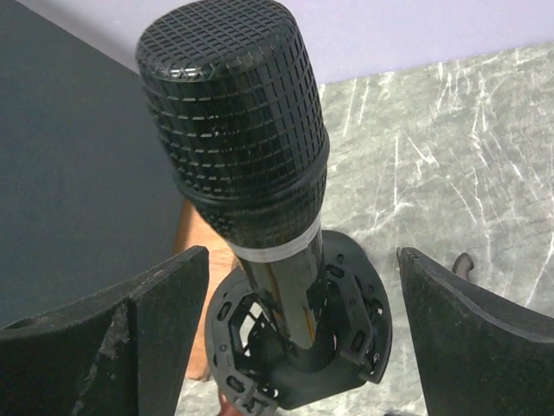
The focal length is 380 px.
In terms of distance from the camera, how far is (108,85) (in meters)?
0.436

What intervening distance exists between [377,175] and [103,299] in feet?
1.324

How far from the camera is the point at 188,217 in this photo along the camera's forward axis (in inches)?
19.40

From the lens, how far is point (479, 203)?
411mm

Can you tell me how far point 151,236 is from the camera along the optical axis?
1.475 ft

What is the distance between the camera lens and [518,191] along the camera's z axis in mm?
403

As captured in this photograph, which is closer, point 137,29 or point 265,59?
point 265,59

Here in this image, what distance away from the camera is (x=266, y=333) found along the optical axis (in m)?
0.226

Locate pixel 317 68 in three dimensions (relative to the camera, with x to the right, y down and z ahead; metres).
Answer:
(0.055, -0.187, 0.500)

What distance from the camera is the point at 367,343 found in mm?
174

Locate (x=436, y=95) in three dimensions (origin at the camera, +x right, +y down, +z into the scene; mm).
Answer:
(209, -147, 471)

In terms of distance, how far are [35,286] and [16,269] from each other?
0.073 ft

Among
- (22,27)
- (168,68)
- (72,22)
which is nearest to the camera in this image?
(168,68)

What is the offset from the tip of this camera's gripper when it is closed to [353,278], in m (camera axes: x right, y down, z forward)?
(0.031, 0.020, 0.048)

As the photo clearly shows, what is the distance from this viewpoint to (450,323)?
0.087m

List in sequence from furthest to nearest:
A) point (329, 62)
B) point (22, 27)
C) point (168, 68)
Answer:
point (329, 62), point (22, 27), point (168, 68)

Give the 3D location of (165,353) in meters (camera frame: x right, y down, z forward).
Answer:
(-0.031, 0.041, 0.110)

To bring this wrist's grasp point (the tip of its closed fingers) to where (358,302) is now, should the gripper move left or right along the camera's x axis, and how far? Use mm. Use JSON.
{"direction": "right", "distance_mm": 31}

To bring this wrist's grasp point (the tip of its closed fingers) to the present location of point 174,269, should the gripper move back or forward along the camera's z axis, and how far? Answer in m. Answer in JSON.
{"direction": "back", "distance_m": 0.032}

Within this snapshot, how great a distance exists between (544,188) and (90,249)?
0.496 m

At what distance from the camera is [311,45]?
1.516ft

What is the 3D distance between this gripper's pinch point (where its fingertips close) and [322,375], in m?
0.105

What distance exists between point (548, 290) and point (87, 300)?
0.428 metres

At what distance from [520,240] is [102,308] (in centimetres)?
42.8

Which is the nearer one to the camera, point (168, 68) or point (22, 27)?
point (168, 68)

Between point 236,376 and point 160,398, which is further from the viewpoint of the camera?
point 236,376

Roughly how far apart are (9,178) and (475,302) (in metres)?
0.398
